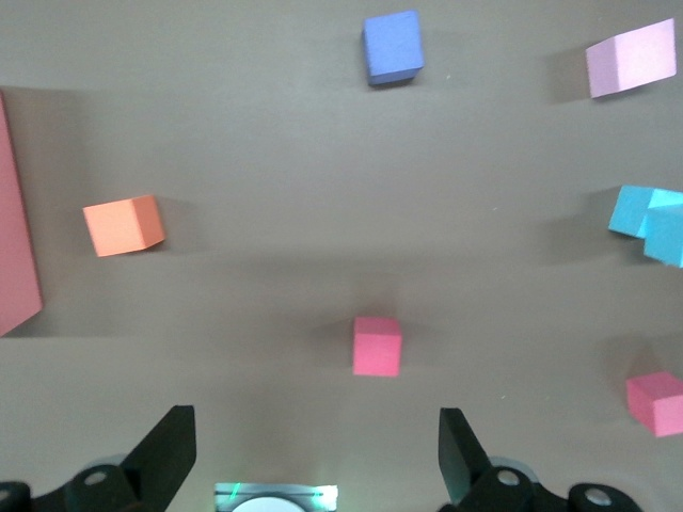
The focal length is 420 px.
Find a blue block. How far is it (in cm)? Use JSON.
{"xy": [392, 43], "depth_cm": 44.8}
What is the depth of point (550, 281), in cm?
57.6
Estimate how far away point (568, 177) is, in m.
0.540
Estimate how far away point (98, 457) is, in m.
0.657
